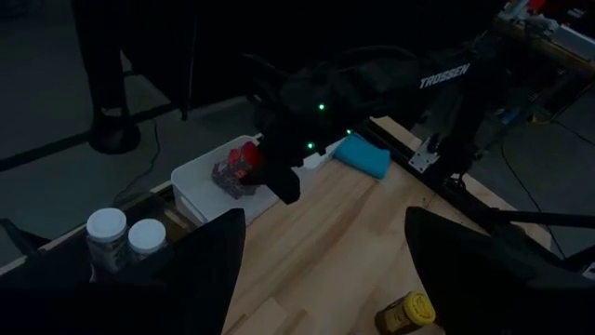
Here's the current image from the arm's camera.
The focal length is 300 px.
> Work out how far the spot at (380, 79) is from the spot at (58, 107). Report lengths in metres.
1.870 metres
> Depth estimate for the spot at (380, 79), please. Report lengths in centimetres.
40.0 centimetres
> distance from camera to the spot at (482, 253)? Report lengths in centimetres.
7.0 centimetres
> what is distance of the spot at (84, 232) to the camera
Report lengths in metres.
0.423 metres
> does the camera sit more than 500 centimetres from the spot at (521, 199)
no
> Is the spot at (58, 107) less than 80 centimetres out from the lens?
no
